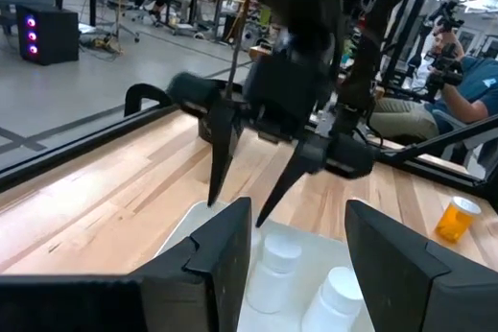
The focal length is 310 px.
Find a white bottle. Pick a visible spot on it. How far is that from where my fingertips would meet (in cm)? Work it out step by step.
Where the fingertips would meet: pixel (303, 216), depth: about 11.0 cm
White bottle: pixel (273, 274), depth: about 28.9 cm
Ahead = object depth - fingertip depth = 28.9 - 11.0 = 17.9 cm
Right of the fingertips: about -1.1 cm
Down from the fingertips: about 8.6 cm
Distance = sqrt(ahead^2 + right^2 + down^2) = sqrt(17.9^2 + (-1.1)^2 + 8.6^2) = 19.9 cm
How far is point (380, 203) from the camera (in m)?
0.558
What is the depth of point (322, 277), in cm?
32.4
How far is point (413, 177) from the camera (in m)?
0.702
